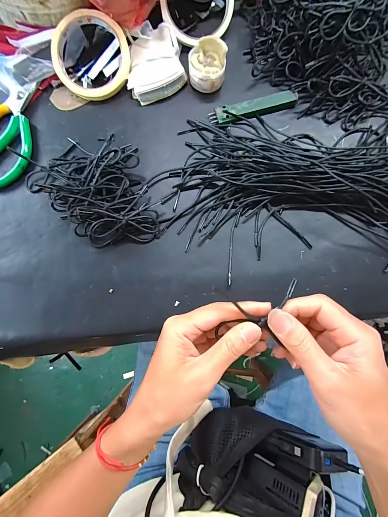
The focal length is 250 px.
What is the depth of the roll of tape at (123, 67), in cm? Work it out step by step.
Edges: (87, 8), (88, 101)
Actual size across the line of sight: about 11.4 cm
Size in the image = sqrt((88 - 87)^2 + (101 - 8)^2) = 93 px
Depth = focal length * actual size / size in the image = 250 * 11.4 / 93 = 30.6 cm
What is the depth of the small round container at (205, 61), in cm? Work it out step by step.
Edges: (210, 35), (203, 93)
Actual size across the line of sight: about 7.1 cm
Size in the image = sqrt((210 - 203)^2 + (93 - 35)^2) = 58 px
Depth = focal length * actual size / size in the image = 250 * 7.1 / 58 = 30.6 cm
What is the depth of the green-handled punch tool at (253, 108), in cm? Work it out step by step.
Edges: (209, 119), (297, 96)
Actual size across the line of sight: about 11.4 cm
Size in the image = sqrt((297 - 209)^2 + (119 - 96)^2) = 91 px
Depth = focal length * actual size / size in the image = 250 * 11.4 / 91 = 31.3 cm
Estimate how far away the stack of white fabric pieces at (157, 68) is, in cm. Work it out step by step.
Edges: (147, 20), (147, 105)
Actual size across the line of sight: about 10.7 cm
Size in the image = 105 - 20 = 85 px
Depth = focal length * actual size / size in the image = 250 * 10.7 / 85 = 31.5 cm
